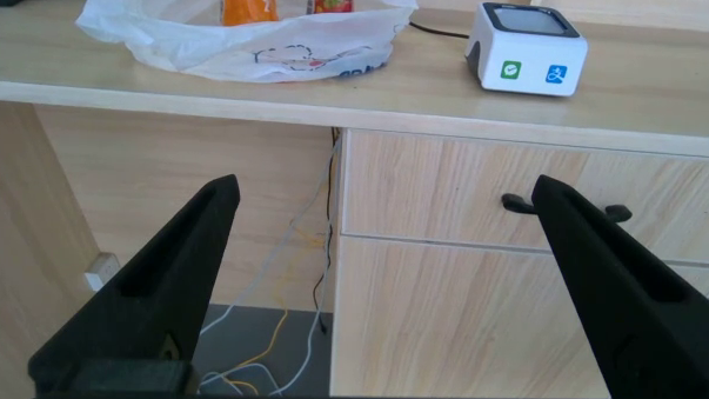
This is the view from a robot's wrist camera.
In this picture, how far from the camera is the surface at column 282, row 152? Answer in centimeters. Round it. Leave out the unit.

91

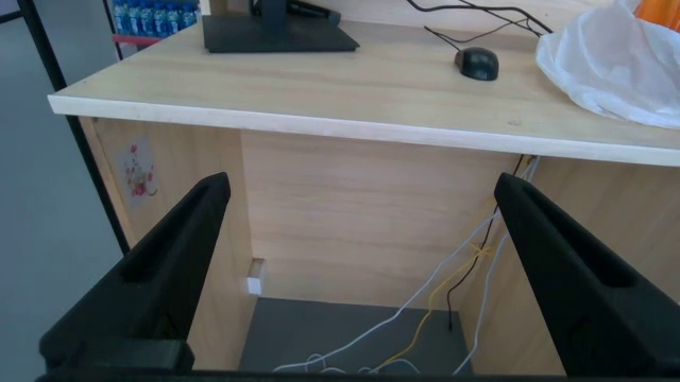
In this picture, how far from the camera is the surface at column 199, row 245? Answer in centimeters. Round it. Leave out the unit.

10

